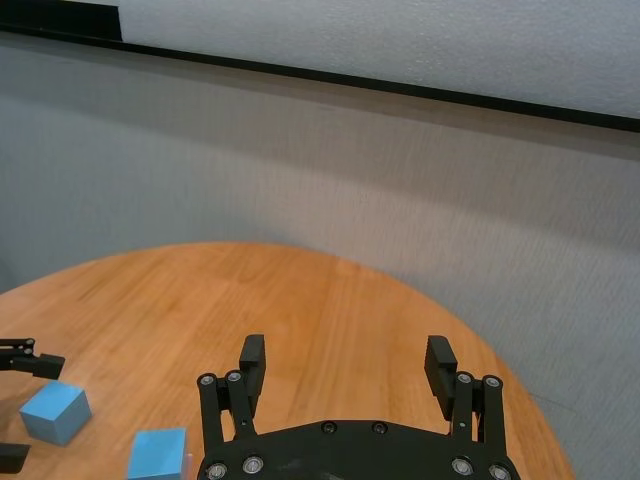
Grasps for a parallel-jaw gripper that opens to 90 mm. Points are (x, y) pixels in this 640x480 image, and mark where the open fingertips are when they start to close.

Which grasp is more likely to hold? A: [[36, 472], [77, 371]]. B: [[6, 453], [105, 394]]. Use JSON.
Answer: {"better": "B", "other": "blocked"}

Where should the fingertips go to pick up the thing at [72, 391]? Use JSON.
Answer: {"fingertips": [[3, 436], [105, 397]]}

